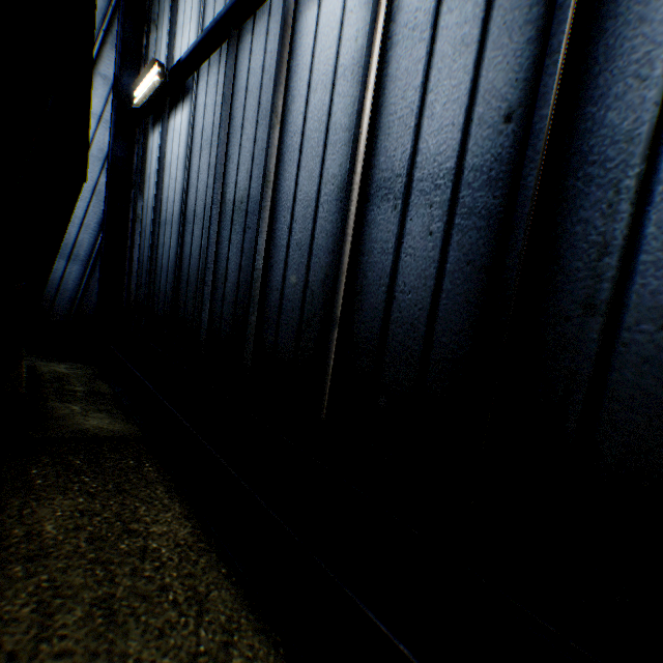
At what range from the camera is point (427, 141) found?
2.46m

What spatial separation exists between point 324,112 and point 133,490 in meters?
4.49

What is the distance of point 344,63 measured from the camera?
123 inches

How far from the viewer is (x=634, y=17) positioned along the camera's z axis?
164 centimetres

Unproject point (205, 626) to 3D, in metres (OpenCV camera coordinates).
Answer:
(-0.90, 2.10, 2.36)

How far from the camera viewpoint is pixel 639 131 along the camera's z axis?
5.31 feet

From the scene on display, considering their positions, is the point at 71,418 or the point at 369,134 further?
the point at 71,418

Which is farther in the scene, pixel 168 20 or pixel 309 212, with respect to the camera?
pixel 168 20

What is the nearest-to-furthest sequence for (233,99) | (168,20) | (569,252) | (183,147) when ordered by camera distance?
(569,252) < (233,99) < (183,147) < (168,20)

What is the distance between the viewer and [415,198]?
2.52 metres

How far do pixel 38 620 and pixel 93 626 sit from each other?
12.4 inches

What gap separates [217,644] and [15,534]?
72.3 inches

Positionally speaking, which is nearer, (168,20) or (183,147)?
(183,147)

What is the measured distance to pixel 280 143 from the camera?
3.86 m

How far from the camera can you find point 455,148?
7.55 feet

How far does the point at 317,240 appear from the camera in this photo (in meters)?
3.33

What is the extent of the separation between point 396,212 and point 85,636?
3538mm

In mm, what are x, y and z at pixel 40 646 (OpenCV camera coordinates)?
(-1681, 1825, 1918)

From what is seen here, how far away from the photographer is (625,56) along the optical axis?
1.67 metres

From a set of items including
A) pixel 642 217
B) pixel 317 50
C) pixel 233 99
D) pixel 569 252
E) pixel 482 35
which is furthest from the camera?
pixel 233 99

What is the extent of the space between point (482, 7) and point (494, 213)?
140cm

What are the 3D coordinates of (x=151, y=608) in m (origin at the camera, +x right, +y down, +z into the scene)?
(-1.28, 1.98, 2.36)

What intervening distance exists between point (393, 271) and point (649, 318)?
154cm
